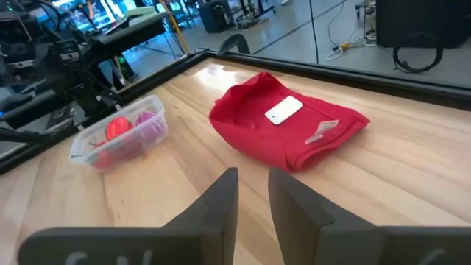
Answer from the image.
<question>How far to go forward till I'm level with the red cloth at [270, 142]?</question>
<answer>173 millimetres.</answer>
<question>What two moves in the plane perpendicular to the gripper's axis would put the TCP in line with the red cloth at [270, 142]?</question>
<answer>You'd move 34 millimetres to the right and 55 millimetres down.</answer>
